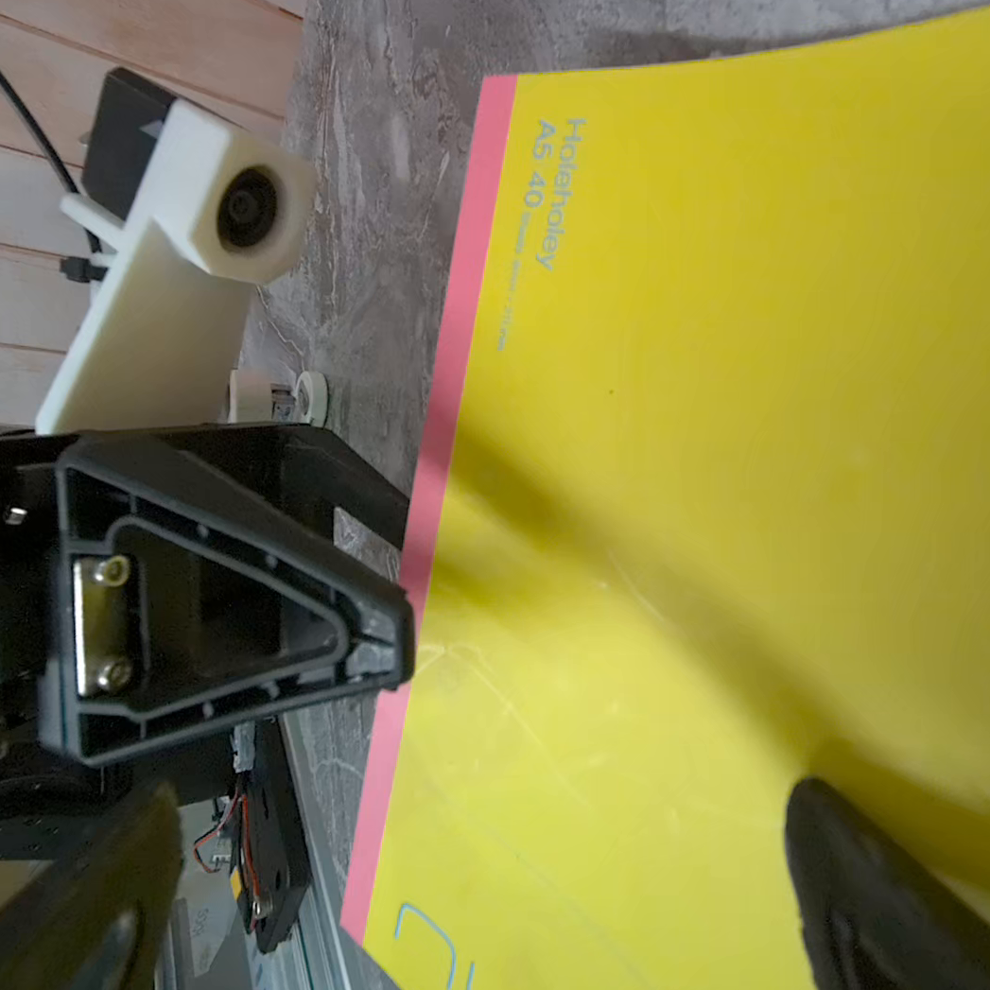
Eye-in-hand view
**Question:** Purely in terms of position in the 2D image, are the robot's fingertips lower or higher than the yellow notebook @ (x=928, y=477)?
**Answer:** The robot's fingertips are lower in the 2D image.

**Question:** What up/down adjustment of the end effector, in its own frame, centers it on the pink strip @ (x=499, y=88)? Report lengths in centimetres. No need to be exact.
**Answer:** In gripper coordinates, the vertical correction needed to align with the pink strip @ (x=499, y=88) is 9 centimetres up.

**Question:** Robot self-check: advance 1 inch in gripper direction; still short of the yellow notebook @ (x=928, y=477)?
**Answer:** No

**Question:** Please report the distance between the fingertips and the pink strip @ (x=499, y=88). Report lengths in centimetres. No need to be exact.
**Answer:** The pink strip @ (x=499, y=88) is located 14 centimetres from the end effector's fingertips.

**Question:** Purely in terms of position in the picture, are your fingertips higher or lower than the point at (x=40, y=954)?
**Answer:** The fingertips are higher in the picture.

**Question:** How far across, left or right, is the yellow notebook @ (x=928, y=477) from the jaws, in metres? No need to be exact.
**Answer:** To line the gripper up with the yellow notebook @ (x=928, y=477), it needs to move 0.06 metres right.

